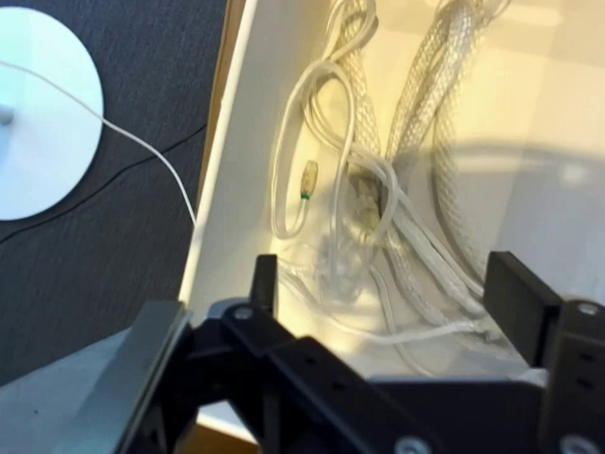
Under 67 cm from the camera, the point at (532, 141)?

yes

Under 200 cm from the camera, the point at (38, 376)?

yes

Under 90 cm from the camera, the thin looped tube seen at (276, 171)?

yes

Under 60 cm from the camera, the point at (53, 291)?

no

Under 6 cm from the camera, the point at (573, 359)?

no

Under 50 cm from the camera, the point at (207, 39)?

no

